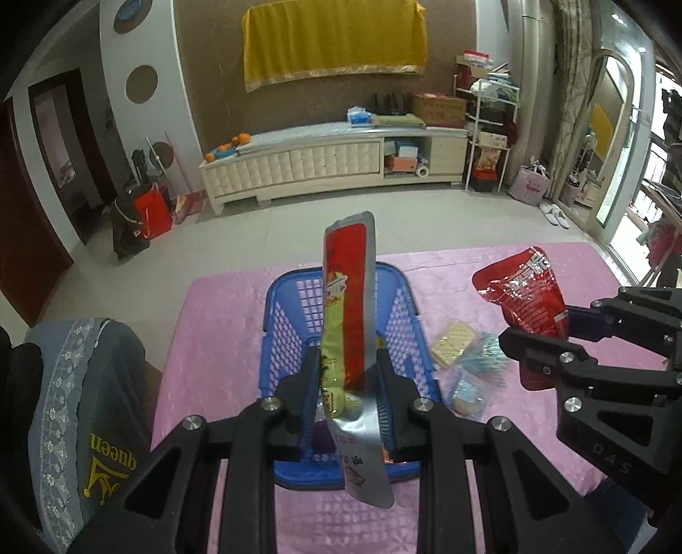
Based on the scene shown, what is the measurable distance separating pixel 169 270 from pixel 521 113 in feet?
8.08

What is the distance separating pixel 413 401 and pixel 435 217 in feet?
4.83

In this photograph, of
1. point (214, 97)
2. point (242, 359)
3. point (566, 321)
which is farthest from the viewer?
point (214, 97)

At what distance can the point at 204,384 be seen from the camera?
0.36 metres

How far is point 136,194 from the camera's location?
4.173ft

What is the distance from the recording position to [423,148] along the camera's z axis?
1.49 meters

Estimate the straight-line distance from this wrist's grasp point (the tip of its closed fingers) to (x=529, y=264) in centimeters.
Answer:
13.0

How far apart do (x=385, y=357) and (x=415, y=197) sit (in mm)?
1615

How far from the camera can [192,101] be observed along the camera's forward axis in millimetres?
1242

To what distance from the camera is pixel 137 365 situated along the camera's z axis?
0.52m

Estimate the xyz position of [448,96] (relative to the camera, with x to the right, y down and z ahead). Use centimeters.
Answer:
(69.2, -126.2, 129.9)

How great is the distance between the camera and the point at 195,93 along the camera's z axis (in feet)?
3.94

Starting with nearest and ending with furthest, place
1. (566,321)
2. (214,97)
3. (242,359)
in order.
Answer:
(566,321) → (242,359) → (214,97)

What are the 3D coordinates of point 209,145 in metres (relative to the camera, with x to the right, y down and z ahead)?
(-0.998, -1.033, 1.529)

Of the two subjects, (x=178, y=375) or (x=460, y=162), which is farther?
(x=460, y=162)

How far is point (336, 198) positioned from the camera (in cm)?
156.9

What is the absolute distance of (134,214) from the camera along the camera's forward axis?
49.91 inches

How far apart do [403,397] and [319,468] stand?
0.932 feet

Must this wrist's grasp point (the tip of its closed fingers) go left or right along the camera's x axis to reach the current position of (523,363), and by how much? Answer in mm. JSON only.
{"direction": "right", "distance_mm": 98}

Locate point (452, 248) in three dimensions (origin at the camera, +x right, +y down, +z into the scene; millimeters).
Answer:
(543, -190, 1225)

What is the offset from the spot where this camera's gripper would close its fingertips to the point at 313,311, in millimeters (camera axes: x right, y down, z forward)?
(-46, 3, 259)

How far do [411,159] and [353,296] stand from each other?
5.403 ft

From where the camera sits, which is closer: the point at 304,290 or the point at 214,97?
the point at 304,290

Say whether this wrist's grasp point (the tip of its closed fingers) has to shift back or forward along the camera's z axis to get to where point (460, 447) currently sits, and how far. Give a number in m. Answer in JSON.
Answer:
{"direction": "back", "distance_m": 0.075}

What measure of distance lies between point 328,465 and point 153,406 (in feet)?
1.94

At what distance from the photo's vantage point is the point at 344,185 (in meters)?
1.56
